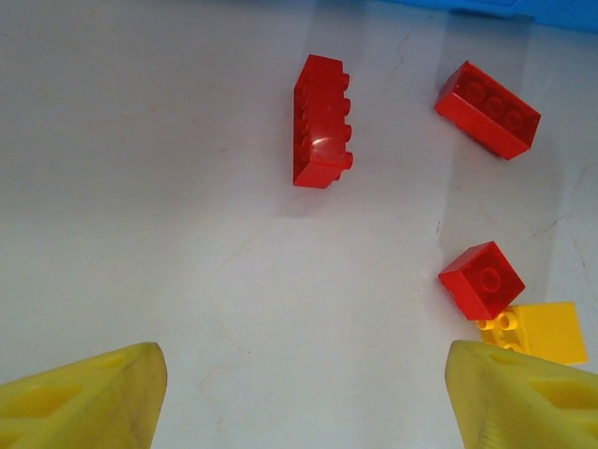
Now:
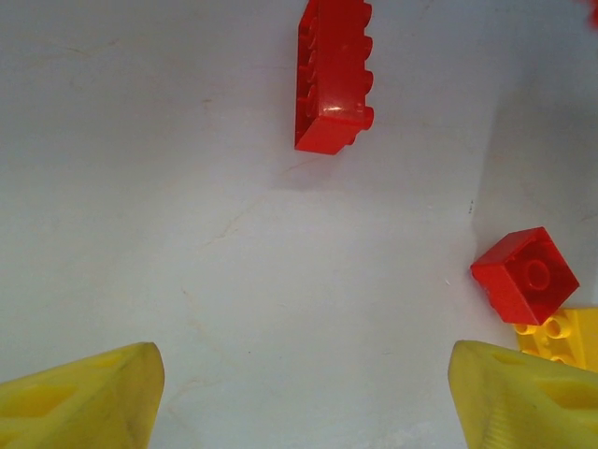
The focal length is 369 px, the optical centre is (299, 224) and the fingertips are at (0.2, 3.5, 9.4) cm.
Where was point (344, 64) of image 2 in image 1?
[329, 120]
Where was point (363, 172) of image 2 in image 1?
[348, 202]
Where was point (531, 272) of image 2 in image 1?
[485, 277]
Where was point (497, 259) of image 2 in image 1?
[457, 267]
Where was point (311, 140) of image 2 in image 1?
[306, 178]
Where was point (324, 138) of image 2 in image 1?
[316, 176]
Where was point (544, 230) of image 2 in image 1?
[494, 243]
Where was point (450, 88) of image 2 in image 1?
[417, 133]
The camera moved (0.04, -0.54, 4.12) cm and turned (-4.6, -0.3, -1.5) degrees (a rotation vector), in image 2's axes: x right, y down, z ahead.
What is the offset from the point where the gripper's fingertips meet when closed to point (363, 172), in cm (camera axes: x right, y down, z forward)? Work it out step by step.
Same point in image 1: (348, 202)
Lens distortion: small
With the camera's turn undone = (348, 202) rotated by (4.6, 0.3, 1.5) degrees = (351, 173)
Shift in x = 351 − 363 = -12 px
Pixels from centre = 351 − 299 = 52 px
Depth = (focal length × move right − pixels from centre × move ahead) ÷ shift = (369 × 0.04 − 52 × 4.12) ÷ (-12) = (14.76 − 214.24) ÷ (-12) = -199.48 ÷ (-12) = 16.6 cm
Right of the camera = (x − centre x) × depth ÷ focal length = (363 − 299) × 16.6 ÷ 369 = 2.9 cm
Down from the camera = (y − centre y) × depth ÷ focal length = (172 − 224) × 16.6 ÷ 369 = -2.3 cm
From the fingertips = (right, down, depth) − fingertips = (2.9, -2.3, 16.6) − (0.2, 3.5, 9.4) = (2.7, -5.8, 7.2) cm
If I closed now, would that point be between the fingertips? no
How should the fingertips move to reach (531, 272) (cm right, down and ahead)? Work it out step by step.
Same point in image 1: (485, 277)
Lens distortion: small
With the camera's turn undone = (485, 277) rotated by (4.6, 0.3, 1.5) degrees = (485, 252)
Shift in x = 485 − 531 = -46 px
Pixels from centre = 485 − 299 = 186 px
Depth = (focal length × move right − pixels from centre × move ahead) ÷ shift = (369 × 0.04 − 186 × 4.12) ÷ (-46) = (14.76 − 766.32) ÷ (-46) = -751.56 ÷ (-46) = 16.3 cm
Right of the camera ≈ 10.4 cm
Down from the camera ≈ 2.2 cm
From the fingertips = (right, down, depth) − fingertips = (10.4, 2.2, 16.3) − (0.2, 3.5, 9.4) = (10.2, -1.3, 6.9) cm
If I closed now, would that point be between the fingertips? no
